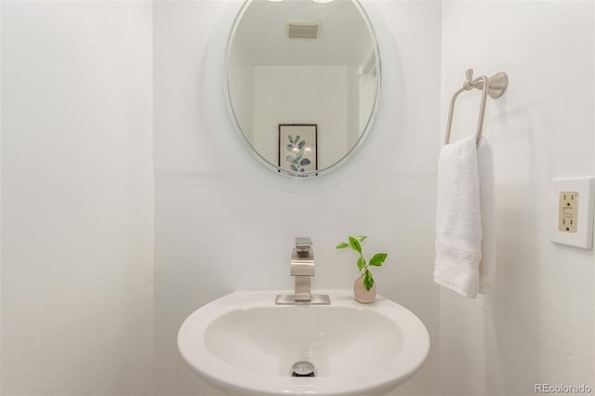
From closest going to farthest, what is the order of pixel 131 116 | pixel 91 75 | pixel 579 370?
pixel 579 370 → pixel 91 75 → pixel 131 116

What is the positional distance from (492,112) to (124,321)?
1115 millimetres

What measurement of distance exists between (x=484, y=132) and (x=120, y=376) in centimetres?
117

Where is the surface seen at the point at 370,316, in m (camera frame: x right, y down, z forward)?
(0.20, 0.32, 0.81)

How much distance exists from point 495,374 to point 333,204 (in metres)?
0.59

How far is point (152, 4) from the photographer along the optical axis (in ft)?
3.07

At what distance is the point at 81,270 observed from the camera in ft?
2.16

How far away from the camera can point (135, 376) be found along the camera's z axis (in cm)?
86

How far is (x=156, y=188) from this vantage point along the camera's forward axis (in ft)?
3.10

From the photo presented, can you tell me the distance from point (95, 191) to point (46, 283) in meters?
0.22

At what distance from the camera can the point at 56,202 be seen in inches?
23.4

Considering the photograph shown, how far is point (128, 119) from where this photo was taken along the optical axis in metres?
0.83

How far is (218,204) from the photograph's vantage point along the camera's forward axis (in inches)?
36.9

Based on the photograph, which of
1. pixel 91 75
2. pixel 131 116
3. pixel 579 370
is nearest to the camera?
pixel 579 370

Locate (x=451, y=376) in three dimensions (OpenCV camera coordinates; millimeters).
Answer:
(470, 544, 899)

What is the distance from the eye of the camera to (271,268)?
0.94 metres

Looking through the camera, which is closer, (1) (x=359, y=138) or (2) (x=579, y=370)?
(2) (x=579, y=370)

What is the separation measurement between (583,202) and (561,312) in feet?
0.71

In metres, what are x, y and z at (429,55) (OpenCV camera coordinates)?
(0.42, -0.46, 0.95)

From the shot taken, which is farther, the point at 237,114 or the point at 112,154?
the point at 237,114

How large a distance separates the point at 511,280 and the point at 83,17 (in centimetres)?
113

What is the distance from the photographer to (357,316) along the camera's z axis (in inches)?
32.3

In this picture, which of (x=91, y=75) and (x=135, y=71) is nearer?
(x=91, y=75)
